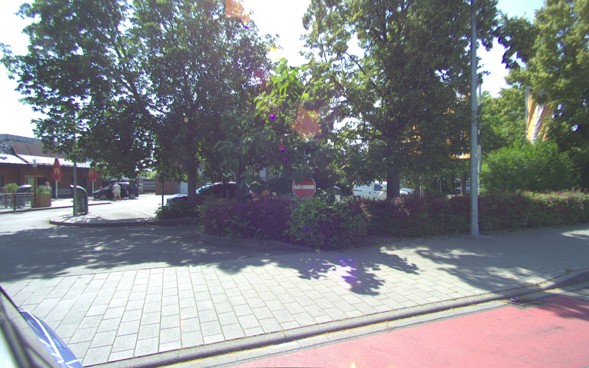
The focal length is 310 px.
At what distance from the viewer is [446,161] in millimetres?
8486

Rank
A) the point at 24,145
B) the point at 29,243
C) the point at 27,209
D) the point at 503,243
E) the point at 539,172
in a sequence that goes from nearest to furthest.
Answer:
the point at 503,243
the point at 29,243
the point at 539,172
the point at 27,209
the point at 24,145

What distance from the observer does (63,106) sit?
11730 millimetres

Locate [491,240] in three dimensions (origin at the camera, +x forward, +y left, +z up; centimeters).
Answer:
(725, -478, -132)

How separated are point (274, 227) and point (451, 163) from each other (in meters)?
5.25

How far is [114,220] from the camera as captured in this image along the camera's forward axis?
13249 mm

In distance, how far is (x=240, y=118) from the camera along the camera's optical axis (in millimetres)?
9234

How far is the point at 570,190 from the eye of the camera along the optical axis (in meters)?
12.1

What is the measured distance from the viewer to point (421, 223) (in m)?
7.34

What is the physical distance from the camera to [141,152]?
1255cm

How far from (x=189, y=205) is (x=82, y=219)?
4554 mm

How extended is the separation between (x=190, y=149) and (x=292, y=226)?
9.28 metres

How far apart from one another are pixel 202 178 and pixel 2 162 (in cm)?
2095

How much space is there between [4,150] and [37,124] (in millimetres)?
21196

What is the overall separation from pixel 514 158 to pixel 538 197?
439 centimetres

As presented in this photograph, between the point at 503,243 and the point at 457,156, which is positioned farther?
the point at 457,156

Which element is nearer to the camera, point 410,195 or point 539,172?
point 410,195

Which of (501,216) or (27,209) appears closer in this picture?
(501,216)

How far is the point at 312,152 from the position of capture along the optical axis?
7989 mm

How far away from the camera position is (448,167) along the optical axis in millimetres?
8864

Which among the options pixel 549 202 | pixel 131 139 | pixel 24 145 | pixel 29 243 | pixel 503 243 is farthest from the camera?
pixel 24 145

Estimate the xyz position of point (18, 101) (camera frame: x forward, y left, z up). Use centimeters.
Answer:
(1181, 1049, 307)

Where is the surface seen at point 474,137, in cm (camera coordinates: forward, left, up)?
(849, -513, 123)
